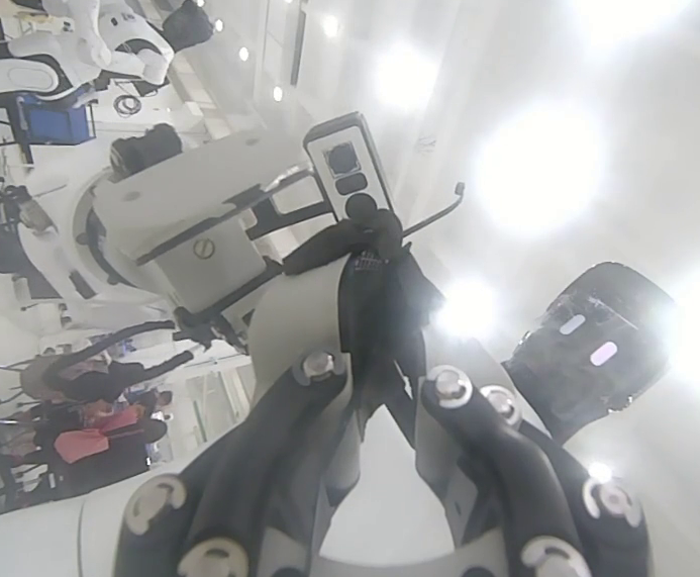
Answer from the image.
A string stretched from the spot at (663, 91) to the spot at (665, 258) would measure 1.0 m.
The direct distance between the spot at (409, 132) and the spot at (636, 203) works out to 2.2 m.
Along the camera's viewing axis, the spot at (278, 32) is 5.9 m out.
From the viewpoint of this photo, the spot at (636, 203) is 2.7 m away.
The straight-line distance between the spot at (278, 32) and the spot at (607, 433) is 5.9 m.
In this image, the depth of the spot at (614, 30) is roughly 2.5 m.
Seen from the camera, the spot at (665, 258) lies at a depth of 2.6 m.
Checking the spot at (663, 91) against the spot at (409, 132), the farther from the camera turns out to be the spot at (409, 132).
